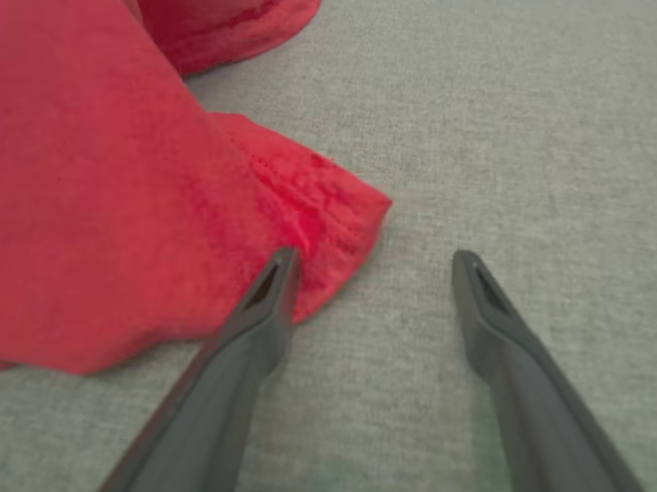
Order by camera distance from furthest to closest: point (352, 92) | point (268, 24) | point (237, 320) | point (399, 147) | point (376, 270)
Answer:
point (268, 24) > point (352, 92) > point (399, 147) > point (376, 270) > point (237, 320)

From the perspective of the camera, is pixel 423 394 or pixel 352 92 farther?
pixel 352 92

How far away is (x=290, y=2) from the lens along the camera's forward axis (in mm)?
182

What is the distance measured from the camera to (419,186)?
11.9cm

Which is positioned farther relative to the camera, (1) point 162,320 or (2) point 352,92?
(2) point 352,92

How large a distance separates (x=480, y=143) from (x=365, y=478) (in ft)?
0.347

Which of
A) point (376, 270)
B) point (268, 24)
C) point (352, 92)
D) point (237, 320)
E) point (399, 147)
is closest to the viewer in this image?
point (237, 320)

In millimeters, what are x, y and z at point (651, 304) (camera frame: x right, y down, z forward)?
(82, 15, 89)

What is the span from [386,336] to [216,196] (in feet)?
0.188

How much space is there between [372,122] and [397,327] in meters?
0.078

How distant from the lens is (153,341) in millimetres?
101

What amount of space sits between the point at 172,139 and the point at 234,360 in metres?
0.062

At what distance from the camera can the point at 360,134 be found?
0.444ft

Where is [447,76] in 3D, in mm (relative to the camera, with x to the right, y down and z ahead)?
(48, -70, 152)

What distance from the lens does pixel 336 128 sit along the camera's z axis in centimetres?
13.9

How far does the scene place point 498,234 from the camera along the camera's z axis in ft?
0.347

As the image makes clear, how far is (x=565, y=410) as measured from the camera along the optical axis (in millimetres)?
59

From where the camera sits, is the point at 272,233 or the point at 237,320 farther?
the point at 272,233

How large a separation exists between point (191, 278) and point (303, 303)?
0.093ft

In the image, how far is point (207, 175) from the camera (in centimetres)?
10.7

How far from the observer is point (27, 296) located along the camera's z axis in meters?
0.102

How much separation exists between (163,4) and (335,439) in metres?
0.157

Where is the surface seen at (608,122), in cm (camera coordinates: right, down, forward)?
(10.2, -4.5, 12.7)
